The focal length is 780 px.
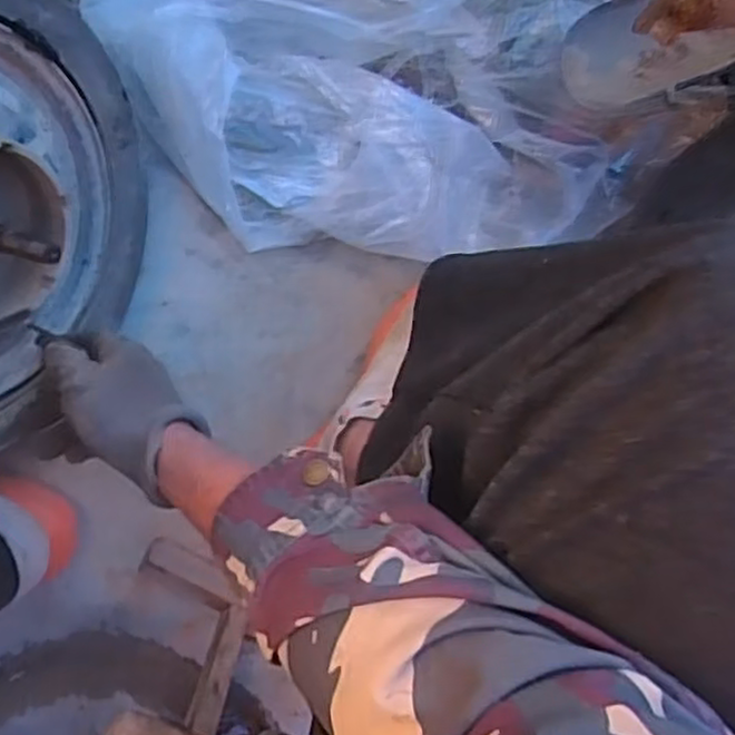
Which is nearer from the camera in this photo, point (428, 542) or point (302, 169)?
point (428, 542)

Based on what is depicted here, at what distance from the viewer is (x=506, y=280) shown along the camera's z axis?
505 millimetres

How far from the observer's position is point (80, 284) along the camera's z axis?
23.74 inches

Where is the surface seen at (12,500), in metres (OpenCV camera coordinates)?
(-0.287, 0.107, 0.622)

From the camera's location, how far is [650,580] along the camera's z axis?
309mm

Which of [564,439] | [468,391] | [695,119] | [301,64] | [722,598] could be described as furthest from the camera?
[695,119]

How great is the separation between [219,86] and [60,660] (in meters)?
0.525

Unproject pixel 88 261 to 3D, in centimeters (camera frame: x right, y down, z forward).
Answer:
(-22.2, -8.5, 60.2)

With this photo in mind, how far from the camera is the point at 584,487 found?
1.086 feet

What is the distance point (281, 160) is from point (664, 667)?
511mm

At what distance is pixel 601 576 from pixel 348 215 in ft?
1.381

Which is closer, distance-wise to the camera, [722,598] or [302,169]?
[722,598]

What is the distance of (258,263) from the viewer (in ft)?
2.303

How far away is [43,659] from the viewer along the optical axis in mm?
706

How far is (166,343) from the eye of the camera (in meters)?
0.701

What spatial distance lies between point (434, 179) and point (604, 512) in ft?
1.392

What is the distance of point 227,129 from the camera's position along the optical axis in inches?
26.21

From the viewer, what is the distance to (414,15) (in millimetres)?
644

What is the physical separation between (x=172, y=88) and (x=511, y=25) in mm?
295

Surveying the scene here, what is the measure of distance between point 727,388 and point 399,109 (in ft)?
1.488

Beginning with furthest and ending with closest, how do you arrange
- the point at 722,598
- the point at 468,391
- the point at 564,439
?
1. the point at 468,391
2. the point at 564,439
3. the point at 722,598

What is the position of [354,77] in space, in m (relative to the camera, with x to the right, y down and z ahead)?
(-0.012, -0.263, 0.689)

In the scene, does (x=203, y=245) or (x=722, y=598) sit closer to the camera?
(x=722, y=598)
